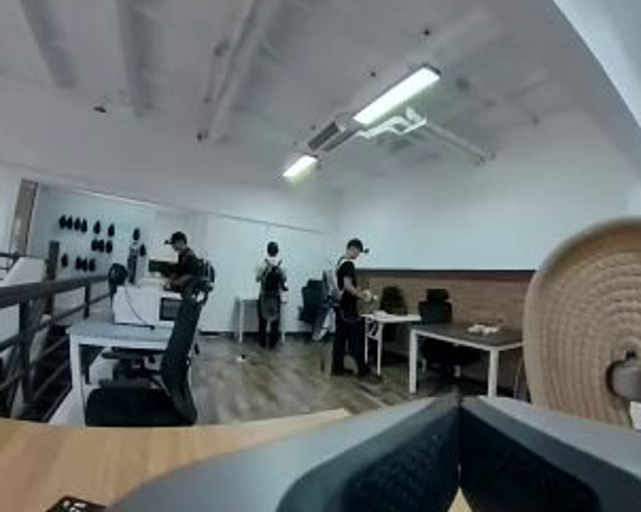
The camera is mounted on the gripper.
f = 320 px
Question: Of the two, the point at x=336, y=379 and the point at x=427, y=39, which is closest to the camera?
Answer: point at x=427, y=39

Question: Okay, the point at x=366, y=54 versus the point at x=470, y=272: which one's closer to the camera?
Answer: point at x=366, y=54

Question: Can you tell me which is farther away, the point at x=315, y=264 or the point at x=476, y=377?
Answer: point at x=315, y=264

Question: Estimate the true distance between the point at x=427, y=39 and the point at x=476, y=377. Report lengths in m. Leave out the unit.
Answer: 3.64

Question: Tell me the distance from the camera to the point at x=260, y=13. Report lengths in m. Leave out the unit.
Answer: 2.63

Question: Distance of the point at x=470, y=272 relative to the point at x=366, y=54 (m)? Leave out the unit.
Answer: 2.71

Question: Measure the straight-line distance from the point at x=336, y=379 to the point at x=315, y=264. Report lengths in m. Leave out the unit.
Answer: 3.06

